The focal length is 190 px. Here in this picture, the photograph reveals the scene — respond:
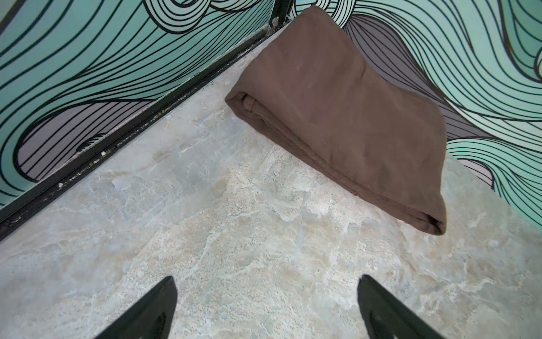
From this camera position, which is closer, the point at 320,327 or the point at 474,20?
the point at 320,327

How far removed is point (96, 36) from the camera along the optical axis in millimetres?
175

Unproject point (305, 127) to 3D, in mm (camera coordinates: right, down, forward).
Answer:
(50, -56, 247)

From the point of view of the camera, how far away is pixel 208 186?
0.219 metres

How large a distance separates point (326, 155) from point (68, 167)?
31.5 cm

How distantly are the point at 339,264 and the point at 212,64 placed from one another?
365mm

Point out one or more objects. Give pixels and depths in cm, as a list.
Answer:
- trousers (337, 117): 29.8 cm

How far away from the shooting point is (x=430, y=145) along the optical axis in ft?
1.030

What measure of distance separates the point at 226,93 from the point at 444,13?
37.5 cm

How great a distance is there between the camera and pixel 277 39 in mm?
316

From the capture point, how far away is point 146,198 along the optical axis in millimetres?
195

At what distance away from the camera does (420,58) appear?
36.0 centimetres

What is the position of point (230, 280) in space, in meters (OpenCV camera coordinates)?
(-0.037, 0.101, 0.193)

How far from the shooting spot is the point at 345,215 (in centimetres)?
26.6

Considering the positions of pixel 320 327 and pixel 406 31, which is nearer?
pixel 320 327

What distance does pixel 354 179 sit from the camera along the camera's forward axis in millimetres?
256

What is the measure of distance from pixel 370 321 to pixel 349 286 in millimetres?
172

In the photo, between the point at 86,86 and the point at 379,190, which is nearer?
the point at 86,86
